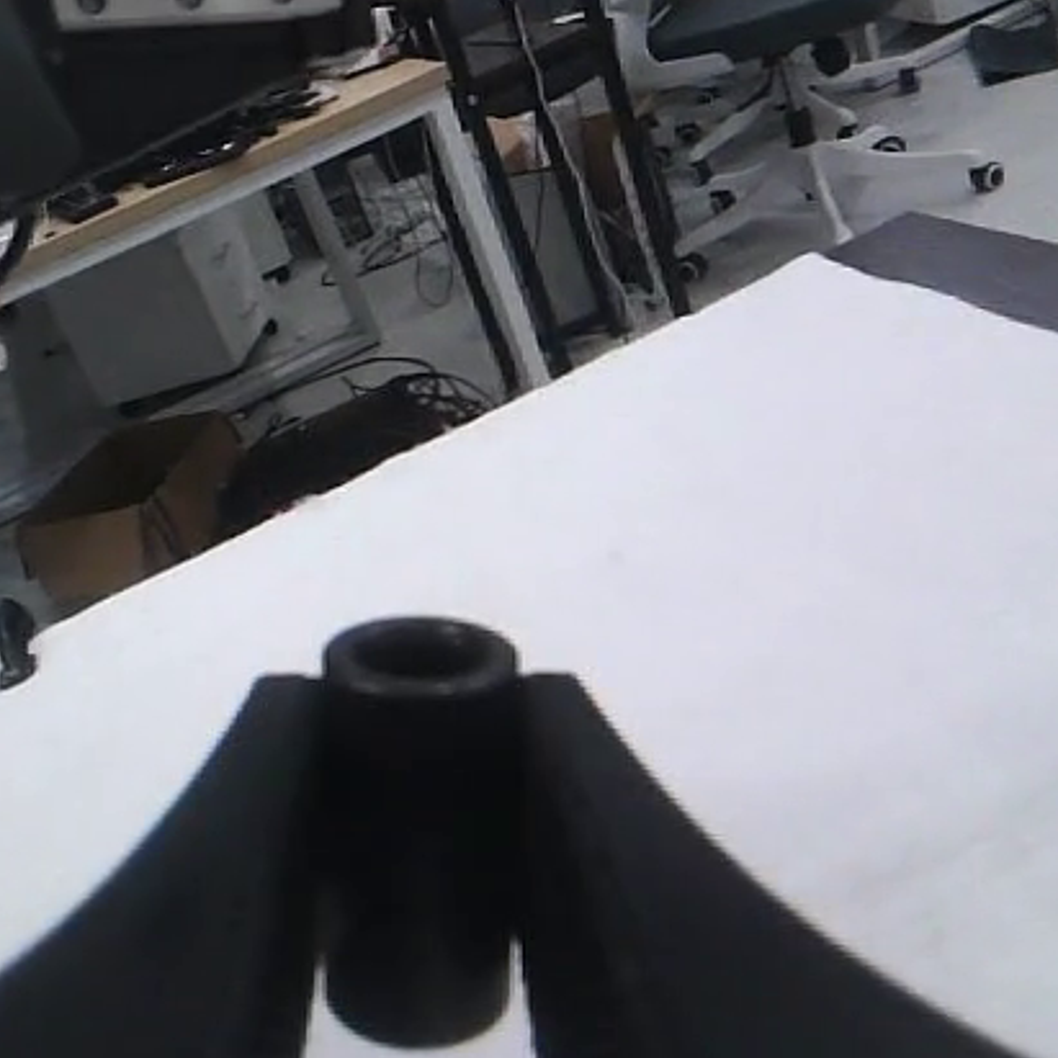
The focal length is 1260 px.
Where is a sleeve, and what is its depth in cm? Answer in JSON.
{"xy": [418, 840], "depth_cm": 10.5}
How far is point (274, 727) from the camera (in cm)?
10.4
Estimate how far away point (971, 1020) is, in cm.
31.6
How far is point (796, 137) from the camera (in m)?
2.560
